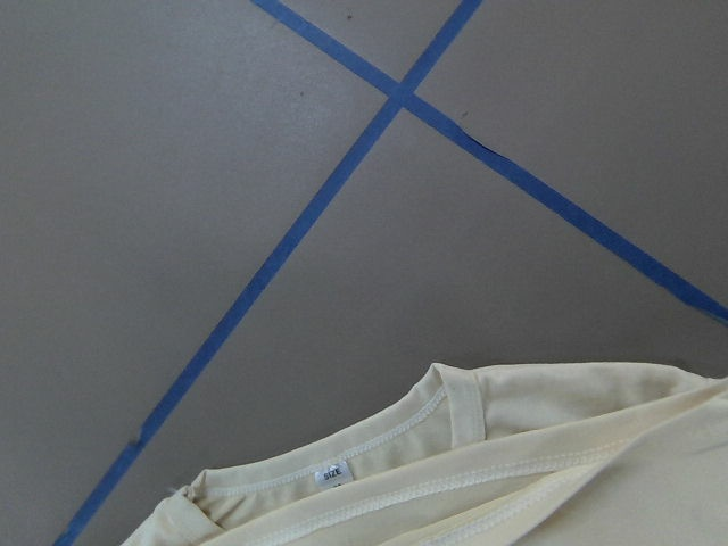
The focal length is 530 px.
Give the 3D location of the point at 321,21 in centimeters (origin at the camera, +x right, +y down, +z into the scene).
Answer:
(-2.7, -15.5, 32.5)

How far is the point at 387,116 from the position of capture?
311mm

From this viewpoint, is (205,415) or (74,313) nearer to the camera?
(205,415)

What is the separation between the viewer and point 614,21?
0.949 ft

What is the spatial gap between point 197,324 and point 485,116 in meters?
0.211

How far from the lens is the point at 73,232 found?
1.136 feet

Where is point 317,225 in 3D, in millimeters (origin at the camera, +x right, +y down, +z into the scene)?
(-28, -27, 313)

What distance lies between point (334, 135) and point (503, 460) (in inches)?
8.15

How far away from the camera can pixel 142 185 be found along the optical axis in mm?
340

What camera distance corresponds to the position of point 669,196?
27.5 cm

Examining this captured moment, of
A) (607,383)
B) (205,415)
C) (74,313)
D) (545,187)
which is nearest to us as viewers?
(607,383)

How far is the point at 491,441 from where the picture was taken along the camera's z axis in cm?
28.2

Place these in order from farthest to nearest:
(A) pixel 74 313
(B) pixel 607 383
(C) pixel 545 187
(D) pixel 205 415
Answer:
(A) pixel 74 313 > (D) pixel 205 415 > (C) pixel 545 187 > (B) pixel 607 383

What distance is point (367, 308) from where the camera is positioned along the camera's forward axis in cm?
30.2

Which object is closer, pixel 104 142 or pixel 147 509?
pixel 147 509

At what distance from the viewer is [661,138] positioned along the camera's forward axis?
0.915 feet

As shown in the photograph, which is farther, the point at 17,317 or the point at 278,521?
the point at 17,317

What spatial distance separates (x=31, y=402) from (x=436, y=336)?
265 millimetres

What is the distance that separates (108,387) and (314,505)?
14.9 centimetres

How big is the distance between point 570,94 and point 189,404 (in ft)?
0.932

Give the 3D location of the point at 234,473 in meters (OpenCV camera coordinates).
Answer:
(-0.077, 0.119, 0.309)

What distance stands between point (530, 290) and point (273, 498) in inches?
7.38

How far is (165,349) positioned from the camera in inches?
12.78
